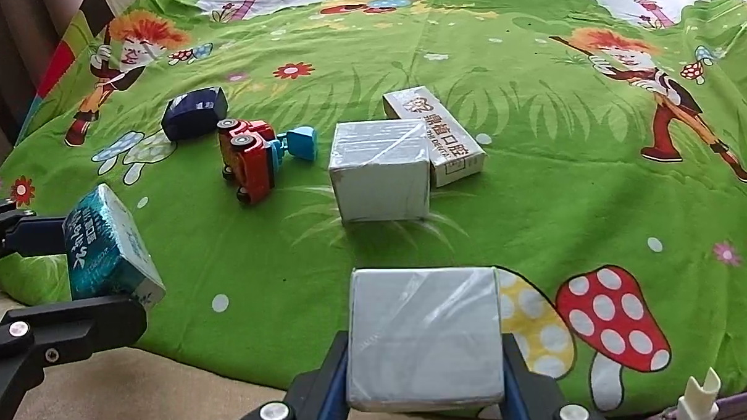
Does the grey wrapped box at (425,336) have a width larger than 9.9 cm? Format: JSON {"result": false}
In this picture, how far from the camera is the grey wrapped box at (425,336)? Measure in centimeters. Format: JSON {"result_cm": 10.3}
Range to the red toy truck? Measure in centimeters. Format: JSON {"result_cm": 18.1}
Compute the norm of the vector from the dark blue box at (194,110) to the grey wrapped box at (425,336). Measure in centimeters. Format: JSON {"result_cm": 24.3}
What distance separates the dark blue box at (194,110) from the camera? Measure in centimeters. Format: JSON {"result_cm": 22.8}
Tell me the distance from the camera to the teal pack. Measure in centimeters. Format: JSON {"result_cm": 9.7}
Estimate the true distance between the red toy truck at (251,157) and the teal pack at (106,246). Measure in centimeters. Format: JSON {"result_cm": 9.8}
